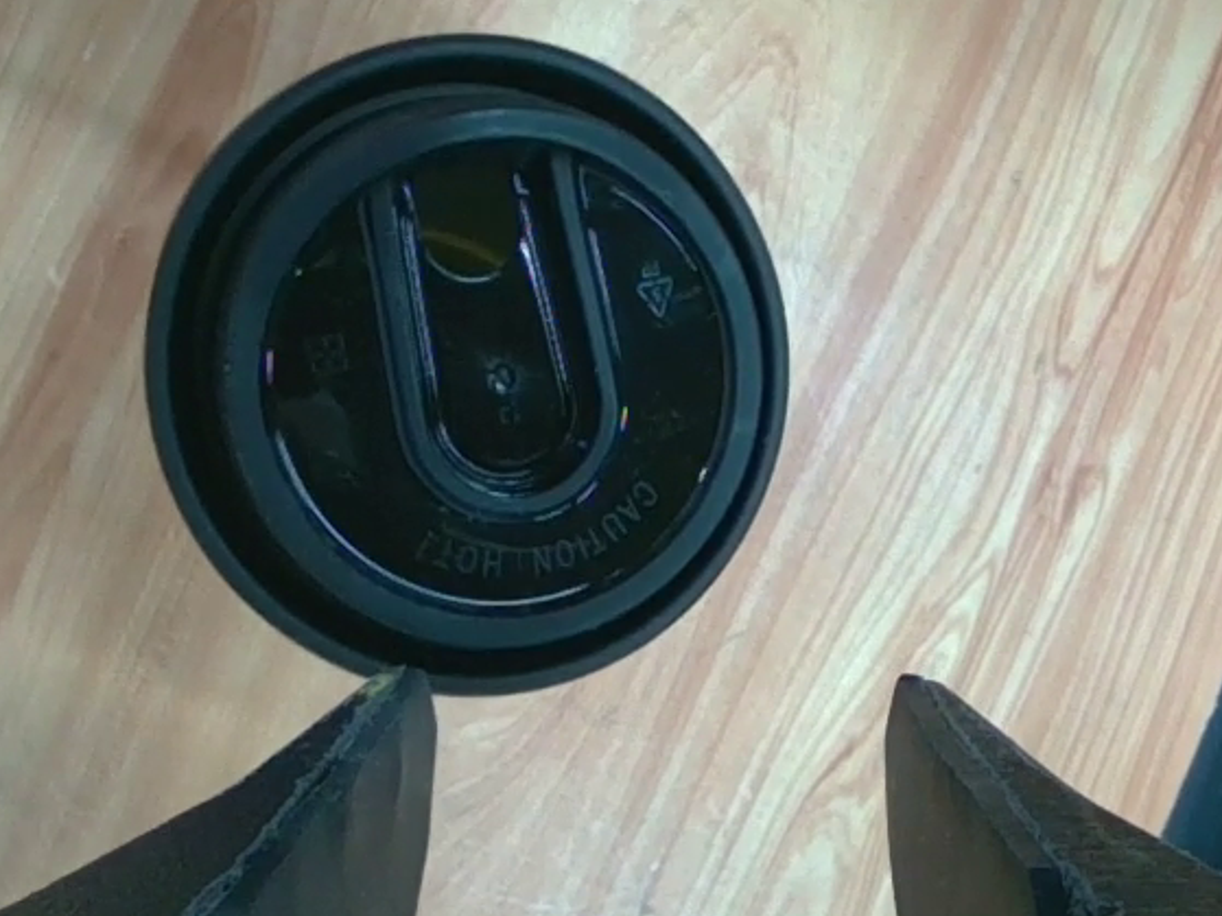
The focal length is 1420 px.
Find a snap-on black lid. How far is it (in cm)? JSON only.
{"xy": [466, 307], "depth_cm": 17.9}
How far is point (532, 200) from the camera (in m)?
0.177
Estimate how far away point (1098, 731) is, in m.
0.338
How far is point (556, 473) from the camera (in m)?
0.186
